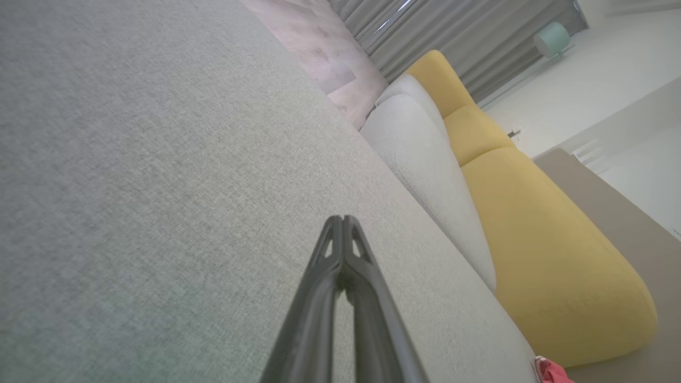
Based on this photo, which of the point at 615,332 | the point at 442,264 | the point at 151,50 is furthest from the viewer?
the point at 615,332

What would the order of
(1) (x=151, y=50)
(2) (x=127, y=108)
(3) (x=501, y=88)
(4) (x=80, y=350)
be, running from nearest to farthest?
(4) (x=80, y=350) → (2) (x=127, y=108) → (1) (x=151, y=50) → (3) (x=501, y=88)

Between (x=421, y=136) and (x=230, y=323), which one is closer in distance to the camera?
(x=230, y=323)

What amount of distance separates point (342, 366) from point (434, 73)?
2.82 m

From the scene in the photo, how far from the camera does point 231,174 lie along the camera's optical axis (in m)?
0.17

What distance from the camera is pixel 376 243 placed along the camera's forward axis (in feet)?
0.85

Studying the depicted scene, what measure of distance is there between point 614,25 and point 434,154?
309.1cm

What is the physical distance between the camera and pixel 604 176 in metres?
1.52

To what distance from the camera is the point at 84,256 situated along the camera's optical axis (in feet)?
0.34

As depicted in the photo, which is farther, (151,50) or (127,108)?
(151,50)

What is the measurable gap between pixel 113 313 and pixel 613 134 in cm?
232.0

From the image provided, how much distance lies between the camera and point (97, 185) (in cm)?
11.8

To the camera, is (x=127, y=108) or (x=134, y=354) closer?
(x=134, y=354)

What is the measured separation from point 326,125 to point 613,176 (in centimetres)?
203.6

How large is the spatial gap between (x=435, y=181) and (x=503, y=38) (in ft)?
10.64

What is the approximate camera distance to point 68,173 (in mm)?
112

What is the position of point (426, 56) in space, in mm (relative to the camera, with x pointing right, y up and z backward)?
(845, 1437, -2496)

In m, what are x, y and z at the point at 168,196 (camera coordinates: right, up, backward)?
(-0.092, 0.004, -0.138)

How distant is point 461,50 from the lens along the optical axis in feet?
9.95

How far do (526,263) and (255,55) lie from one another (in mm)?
952

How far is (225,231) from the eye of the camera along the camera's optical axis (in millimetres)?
152

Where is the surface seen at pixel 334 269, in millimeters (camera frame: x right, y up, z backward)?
(-2, -19, -75)

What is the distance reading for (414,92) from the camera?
5.721 feet
